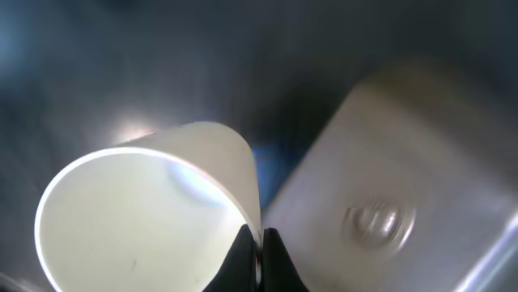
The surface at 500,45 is 0.0 cm above the work surface.
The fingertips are 16.9 cm off the work surface.
